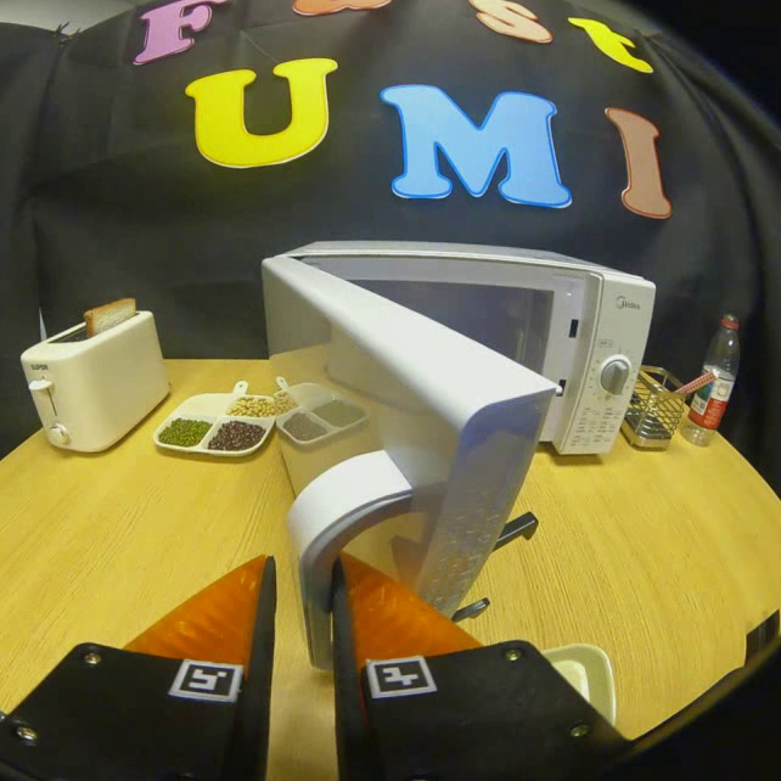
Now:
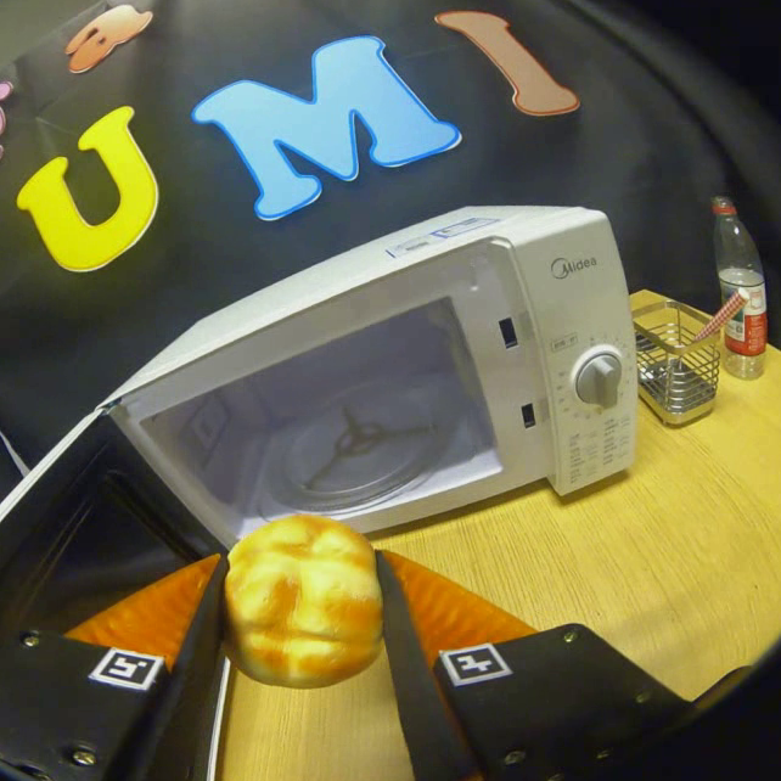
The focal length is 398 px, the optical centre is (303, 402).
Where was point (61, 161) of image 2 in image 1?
[249, 74]
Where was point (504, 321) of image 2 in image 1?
[574, 320]
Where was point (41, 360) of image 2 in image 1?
[128, 226]
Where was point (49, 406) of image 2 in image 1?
[105, 264]
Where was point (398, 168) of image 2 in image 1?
[513, 204]
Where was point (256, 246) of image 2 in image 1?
[379, 208]
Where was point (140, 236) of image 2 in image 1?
[291, 159]
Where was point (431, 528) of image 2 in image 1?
hidden
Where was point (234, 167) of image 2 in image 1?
[393, 145]
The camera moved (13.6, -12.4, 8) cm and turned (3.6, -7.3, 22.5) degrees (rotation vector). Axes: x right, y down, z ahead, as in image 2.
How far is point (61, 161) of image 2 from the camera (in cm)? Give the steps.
Same point in image 1: (249, 74)
Lens distortion: too large to triangulate
Depth ≈ 50.2 cm
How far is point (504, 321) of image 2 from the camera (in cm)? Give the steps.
Same point in image 1: (574, 320)
Lens distortion: too large to triangulate
Depth ≈ 22.2 cm
